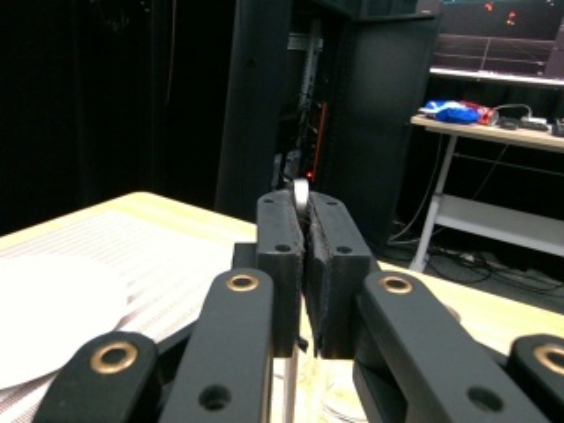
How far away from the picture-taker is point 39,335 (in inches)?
13.38

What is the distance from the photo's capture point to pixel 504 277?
74.23 inches

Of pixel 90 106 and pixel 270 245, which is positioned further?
pixel 90 106

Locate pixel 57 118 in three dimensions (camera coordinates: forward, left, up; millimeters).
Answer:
(1232, 748, 308)

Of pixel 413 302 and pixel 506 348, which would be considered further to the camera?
pixel 506 348

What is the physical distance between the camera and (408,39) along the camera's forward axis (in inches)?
60.95

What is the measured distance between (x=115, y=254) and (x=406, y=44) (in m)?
1.470

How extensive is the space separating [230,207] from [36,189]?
765 millimetres

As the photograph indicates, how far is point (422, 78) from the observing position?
1478mm

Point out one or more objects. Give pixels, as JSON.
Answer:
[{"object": "thin metal utensil", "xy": [300, 191]}]

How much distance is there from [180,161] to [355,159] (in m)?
0.846

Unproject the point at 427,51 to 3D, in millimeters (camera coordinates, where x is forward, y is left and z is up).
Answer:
(1454, -543, 598)

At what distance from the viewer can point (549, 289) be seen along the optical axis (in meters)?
1.811

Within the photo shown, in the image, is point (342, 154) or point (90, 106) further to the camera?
point (342, 154)

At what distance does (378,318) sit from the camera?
68mm

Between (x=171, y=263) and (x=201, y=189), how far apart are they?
1.126 meters

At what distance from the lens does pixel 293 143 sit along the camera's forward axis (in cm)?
205.9

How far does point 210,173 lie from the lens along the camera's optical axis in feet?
5.099
